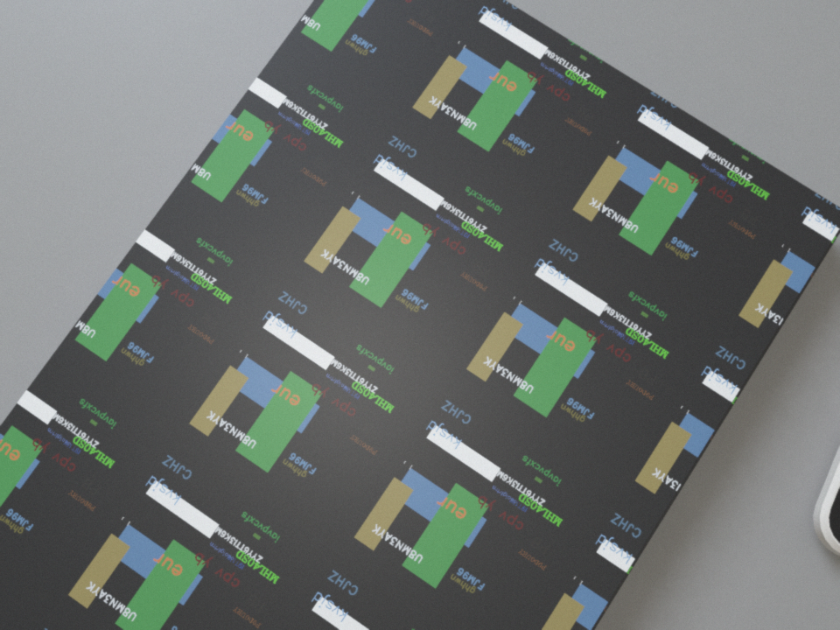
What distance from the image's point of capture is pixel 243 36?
0.33 metres

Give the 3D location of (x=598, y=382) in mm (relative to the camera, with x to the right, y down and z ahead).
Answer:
(50, 19, 288)

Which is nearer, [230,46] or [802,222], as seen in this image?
[802,222]

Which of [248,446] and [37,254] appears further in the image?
[37,254]

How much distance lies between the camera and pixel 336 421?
0.938 ft

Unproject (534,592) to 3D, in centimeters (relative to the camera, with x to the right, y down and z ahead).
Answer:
(3.1, 7.5, 27.8)

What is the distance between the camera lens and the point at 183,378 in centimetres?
28.8

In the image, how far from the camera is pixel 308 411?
286mm

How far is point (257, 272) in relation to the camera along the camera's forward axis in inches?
11.54

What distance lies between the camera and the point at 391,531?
0.28 metres

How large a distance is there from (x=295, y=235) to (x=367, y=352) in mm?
40

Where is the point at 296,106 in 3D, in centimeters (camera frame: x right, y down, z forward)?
(-3.6, -6.1, 30.2)

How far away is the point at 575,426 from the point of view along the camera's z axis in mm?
285

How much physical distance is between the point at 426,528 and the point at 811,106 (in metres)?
0.18

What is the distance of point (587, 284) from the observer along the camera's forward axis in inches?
11.51

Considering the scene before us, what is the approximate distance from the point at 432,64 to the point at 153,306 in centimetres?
10.8

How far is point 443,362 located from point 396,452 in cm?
2.8

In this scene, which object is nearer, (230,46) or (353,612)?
(353,612)

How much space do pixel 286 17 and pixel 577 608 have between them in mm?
199

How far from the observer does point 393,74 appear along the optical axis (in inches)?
11.93

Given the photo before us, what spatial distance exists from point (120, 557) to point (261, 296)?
0.08 m
